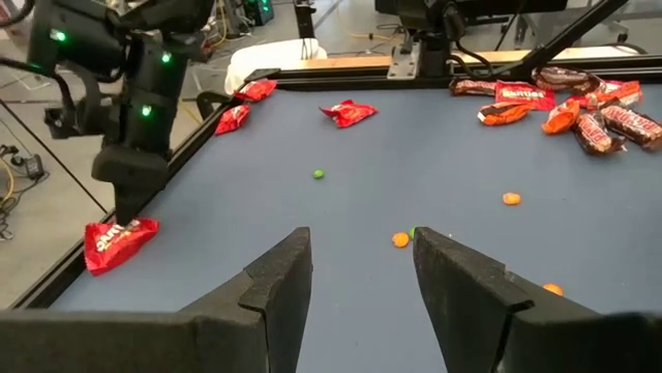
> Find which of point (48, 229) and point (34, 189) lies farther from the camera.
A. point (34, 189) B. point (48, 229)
A
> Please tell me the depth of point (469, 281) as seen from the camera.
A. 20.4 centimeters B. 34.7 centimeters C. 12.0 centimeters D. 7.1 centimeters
D
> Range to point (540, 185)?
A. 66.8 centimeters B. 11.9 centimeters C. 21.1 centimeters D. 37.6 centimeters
D
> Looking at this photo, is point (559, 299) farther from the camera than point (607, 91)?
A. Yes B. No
B
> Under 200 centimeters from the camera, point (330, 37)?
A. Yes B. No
B
